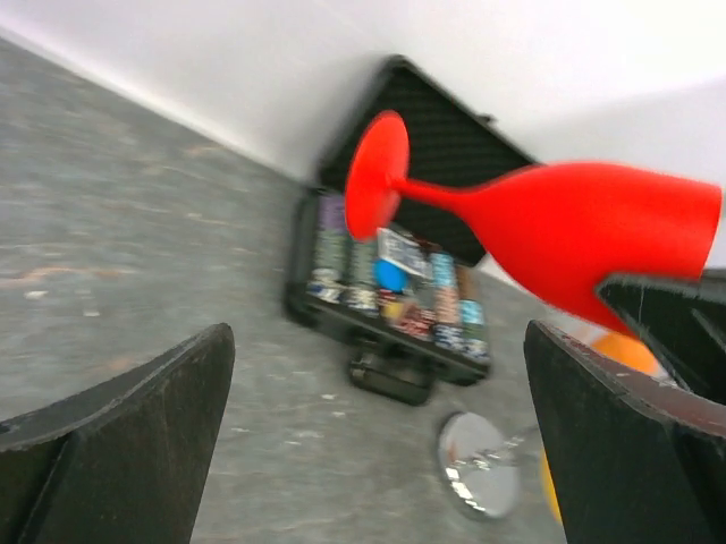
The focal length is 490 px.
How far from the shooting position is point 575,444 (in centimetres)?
10.8

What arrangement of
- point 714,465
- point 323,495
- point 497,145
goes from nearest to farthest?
point 714,465, point 323,495, point 497,145

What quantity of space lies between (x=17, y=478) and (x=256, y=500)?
45.6cm

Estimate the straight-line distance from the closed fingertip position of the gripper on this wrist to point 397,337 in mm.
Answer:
494

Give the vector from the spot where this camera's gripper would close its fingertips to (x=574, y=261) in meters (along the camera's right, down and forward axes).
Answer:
(0.085, -0.024, 0.057)

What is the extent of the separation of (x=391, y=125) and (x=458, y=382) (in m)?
0.541

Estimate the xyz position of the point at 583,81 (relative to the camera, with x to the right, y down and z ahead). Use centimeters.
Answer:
(32.4, -28.1, 70.0)

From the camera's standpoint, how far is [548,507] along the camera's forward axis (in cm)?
71.6

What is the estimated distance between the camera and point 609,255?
0.198m

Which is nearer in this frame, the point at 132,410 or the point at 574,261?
the point at 132,410

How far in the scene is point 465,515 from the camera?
61.2 cm

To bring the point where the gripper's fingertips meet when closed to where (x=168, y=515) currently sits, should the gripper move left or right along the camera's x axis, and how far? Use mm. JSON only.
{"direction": "left", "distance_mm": 47}

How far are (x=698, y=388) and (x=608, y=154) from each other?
2.350 feet

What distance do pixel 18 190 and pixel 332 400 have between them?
15.51 inches

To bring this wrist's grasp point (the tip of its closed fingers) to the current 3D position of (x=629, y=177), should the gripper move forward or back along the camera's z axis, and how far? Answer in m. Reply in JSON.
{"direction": "forward", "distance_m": 0.046}

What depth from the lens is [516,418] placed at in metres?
0.786

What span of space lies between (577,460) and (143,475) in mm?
90

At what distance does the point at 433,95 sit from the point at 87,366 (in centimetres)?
52.0

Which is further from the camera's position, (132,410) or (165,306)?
(165,306)

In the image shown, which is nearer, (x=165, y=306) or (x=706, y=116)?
(x=165, y=306)

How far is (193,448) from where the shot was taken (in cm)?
11.8

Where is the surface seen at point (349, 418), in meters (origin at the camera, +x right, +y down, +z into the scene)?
(-0.015, 0.176, 0.588)

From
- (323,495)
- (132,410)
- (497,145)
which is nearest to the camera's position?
(132,410)

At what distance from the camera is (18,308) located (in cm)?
44.1

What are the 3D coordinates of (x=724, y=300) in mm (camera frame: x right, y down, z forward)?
(137, 11, 177)

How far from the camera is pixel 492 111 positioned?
0.733m

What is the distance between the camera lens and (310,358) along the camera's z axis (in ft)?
1.976
